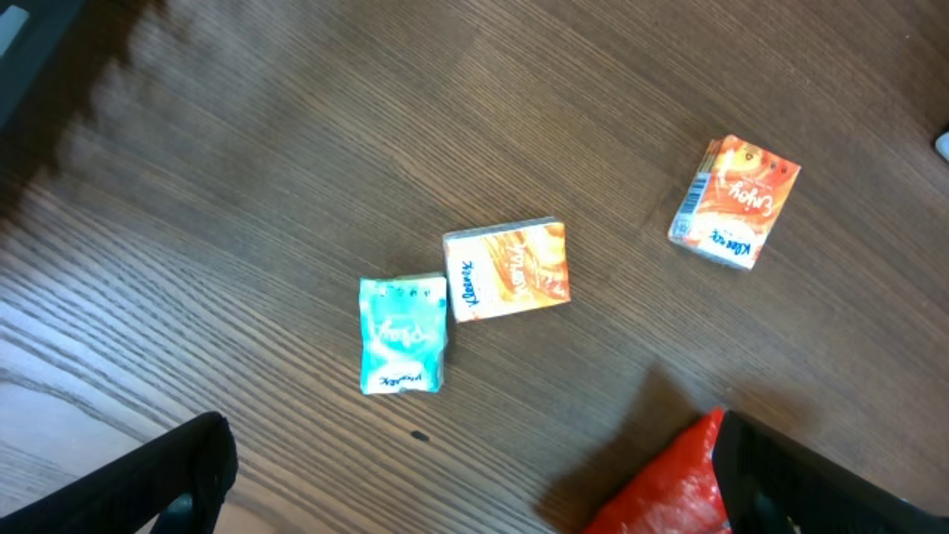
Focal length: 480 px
(1) In a NumPy image array indexed as img[row, col] with row 0 at the top, is the row index of the packet @ [404, 306] larger than that of the barcode?
Solution: Yes.
(2) Asked which side of the barcode the packet @ [404, 306] is on, which answer would be a lie, right or left?
Solution: Right.
(3) If motion from the packet @ [404, 306]'s position to the barcode's position continued one more equal step, would it end up to the left or right of the barcode?
Solution: Right.
(4) If only the right half of the picture were blacked out, would the small orange carton @ [743, 183] be mostly blacked out too?
Solution: Yes.
